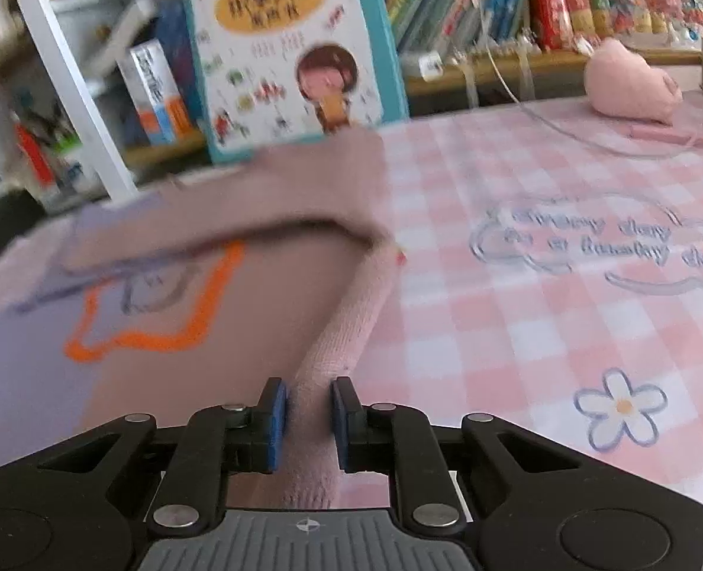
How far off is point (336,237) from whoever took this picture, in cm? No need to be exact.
31
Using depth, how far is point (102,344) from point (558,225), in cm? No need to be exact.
33
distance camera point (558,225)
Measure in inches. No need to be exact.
11
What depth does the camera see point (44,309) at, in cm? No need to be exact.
35
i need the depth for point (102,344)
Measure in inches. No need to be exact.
11
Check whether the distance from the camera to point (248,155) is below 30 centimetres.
No.
